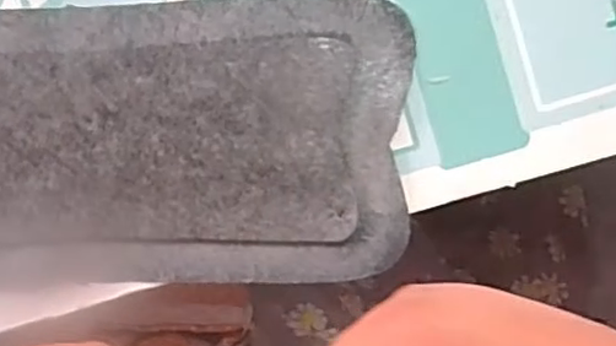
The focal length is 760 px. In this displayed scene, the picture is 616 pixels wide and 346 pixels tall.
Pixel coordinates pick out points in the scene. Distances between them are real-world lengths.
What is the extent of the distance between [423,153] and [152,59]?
99 mm

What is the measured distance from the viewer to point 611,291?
19.60 inches

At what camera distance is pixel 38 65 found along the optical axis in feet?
0.839

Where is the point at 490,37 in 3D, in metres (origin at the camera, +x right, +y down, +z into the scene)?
(0.061, -0.046, 0.270)

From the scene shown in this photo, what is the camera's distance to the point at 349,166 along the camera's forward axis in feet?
0.870

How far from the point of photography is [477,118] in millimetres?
271

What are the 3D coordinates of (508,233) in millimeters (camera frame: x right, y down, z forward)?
(130, 40, 513)

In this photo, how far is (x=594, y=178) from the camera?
50.7 cm

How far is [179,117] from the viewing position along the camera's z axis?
0.852 feet

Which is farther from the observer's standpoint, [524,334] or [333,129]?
[333,129]

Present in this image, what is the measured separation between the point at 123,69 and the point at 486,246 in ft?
1.029

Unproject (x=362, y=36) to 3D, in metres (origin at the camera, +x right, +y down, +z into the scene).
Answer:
(0.018, -0.047, 0.266)

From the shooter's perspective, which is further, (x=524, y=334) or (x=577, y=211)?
(x=577, y=211)

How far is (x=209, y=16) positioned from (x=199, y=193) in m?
0.061

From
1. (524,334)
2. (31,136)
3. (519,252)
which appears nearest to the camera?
(524,334)

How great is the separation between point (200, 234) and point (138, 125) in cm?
4.4

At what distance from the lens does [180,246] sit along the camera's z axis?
0.264 metres

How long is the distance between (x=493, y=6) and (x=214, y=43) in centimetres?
9.6

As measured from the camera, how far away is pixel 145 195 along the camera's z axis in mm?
260

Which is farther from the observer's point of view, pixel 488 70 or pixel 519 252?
pixel 519 252

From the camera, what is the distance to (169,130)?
26.0cm

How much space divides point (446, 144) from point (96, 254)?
0.419 feet

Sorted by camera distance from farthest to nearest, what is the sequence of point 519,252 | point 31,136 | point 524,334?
point 519,252 → point 31,136 → point 524,334
